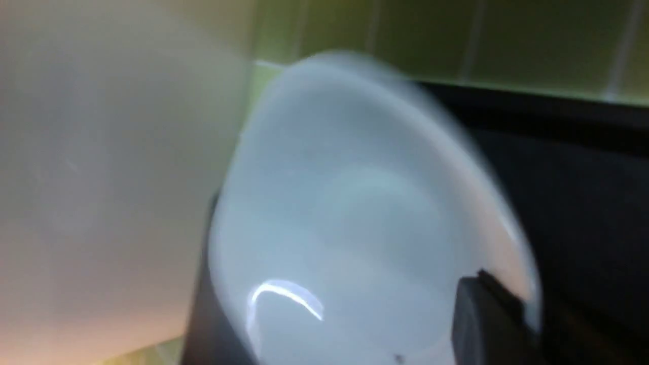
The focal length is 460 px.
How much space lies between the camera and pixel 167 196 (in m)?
0.20

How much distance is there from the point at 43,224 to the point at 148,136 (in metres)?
0.05

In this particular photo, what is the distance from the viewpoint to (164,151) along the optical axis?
0.649 ft

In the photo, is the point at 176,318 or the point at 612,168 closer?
the point at 612,168

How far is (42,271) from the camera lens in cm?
17.3

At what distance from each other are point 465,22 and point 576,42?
35 millimetres

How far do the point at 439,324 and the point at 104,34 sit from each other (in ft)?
0.51

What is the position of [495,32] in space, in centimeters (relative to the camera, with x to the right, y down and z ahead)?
(5.1, -4.6, 13.8)

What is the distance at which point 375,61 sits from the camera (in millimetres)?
164

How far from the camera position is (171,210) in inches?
8.22

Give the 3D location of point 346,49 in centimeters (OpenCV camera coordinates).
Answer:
(0.9, -5.4, 17.8)

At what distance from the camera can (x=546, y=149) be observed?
125 millimetres

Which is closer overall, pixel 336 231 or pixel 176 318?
pixel 336 231

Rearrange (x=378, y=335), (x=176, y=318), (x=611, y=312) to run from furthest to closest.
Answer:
(x=176, y=318)
(x=378, y=335)
(x=611, y=312)

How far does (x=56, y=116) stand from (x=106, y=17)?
3.9 cm

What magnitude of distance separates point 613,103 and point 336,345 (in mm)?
116

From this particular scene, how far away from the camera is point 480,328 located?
0.09 metres

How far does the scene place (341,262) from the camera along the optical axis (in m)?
0.17

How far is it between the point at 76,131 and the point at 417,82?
0.404 ft

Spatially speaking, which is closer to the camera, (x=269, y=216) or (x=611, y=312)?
(x=611, y=312)

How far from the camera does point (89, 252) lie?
18.5 centimetres

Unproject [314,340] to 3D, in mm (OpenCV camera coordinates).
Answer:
(-3, 56, 170)

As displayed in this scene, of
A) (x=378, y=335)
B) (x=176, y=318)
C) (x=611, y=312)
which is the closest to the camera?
(x=611, y=312)
